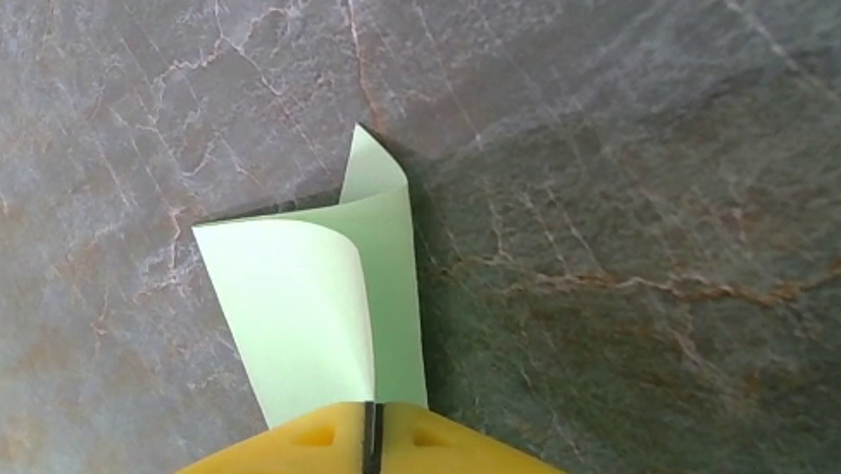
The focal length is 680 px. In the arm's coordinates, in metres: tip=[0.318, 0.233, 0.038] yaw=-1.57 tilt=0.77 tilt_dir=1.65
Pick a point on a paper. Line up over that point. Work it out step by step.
Paper: pixel (316, 286)
Going straight down, the gripper lands at: (473, 359)
Gap right in the picture ~ -0.034 m
Gap up in the picture ~ -0.002 m
Picture right, in the arm's axes = (cos(yaw), sin(yaw)) = (cos(-1.57), sin(-1.57)) = (0.001, -1.000)
Picture up, in the arm's axes = (-sin(yaw), cos(yaw)) = (1.000, 0.001)
Move = gap right * picture right + gap up * picture up = -0.034 * (0.001, -1.000) + (-0.002) * (1.000, 0.001) = (-0.002, 0.034) m
Goal = tip + move = (0.318, 0.233) + (-0.002, 0.034) = (0.316, 0.267) m
Distance to move = sqrt((-0.002)**2 + 0.034**2) = 0.034 m
Already lined up (within 0.02 m)? 0.034 >= 0.02, so no
